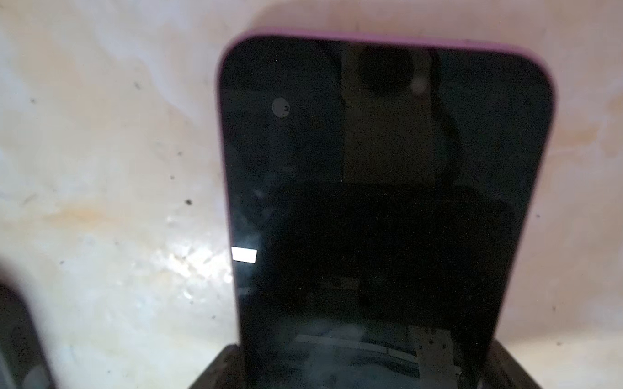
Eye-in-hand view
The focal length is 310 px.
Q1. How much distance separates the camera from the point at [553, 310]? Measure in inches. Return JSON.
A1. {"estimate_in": 3.3}

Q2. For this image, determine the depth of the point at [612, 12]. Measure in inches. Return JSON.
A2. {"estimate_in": 2.3}

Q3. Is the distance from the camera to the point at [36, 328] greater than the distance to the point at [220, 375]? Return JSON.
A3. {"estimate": true}

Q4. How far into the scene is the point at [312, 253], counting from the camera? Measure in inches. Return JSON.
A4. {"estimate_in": 3.1}

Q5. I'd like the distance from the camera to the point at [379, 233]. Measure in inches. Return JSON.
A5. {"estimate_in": 2.9}

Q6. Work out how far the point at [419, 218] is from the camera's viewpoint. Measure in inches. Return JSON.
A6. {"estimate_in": 2.7}

